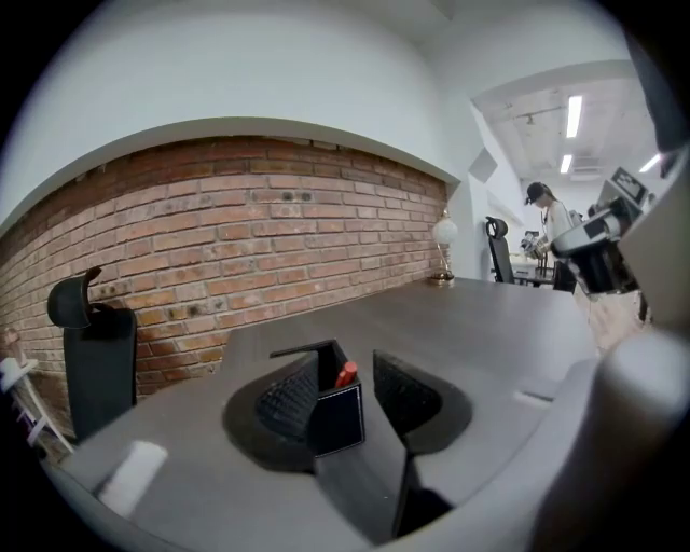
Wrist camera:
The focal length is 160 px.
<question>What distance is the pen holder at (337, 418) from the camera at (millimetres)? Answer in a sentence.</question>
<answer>The camera sees the pen holder at (337, 418) at a depth of 128 mm.</answer>
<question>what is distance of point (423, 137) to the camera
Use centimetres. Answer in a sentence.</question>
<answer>In this image, the depth of point (423, 137) is roughly 68.7 cm.</answer>
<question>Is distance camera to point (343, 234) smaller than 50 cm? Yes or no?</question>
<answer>No</answer>
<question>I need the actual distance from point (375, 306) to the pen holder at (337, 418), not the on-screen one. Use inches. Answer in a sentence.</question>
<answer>The Euclidean distance from point (375, 306) to the pen holder at (337, 418) measures 19.7 in.</answer>
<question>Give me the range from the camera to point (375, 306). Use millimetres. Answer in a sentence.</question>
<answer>In this image, the depth of point (375, 306) is roughly 616 mm.</answer>
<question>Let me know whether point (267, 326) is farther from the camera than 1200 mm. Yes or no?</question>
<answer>No</answer>
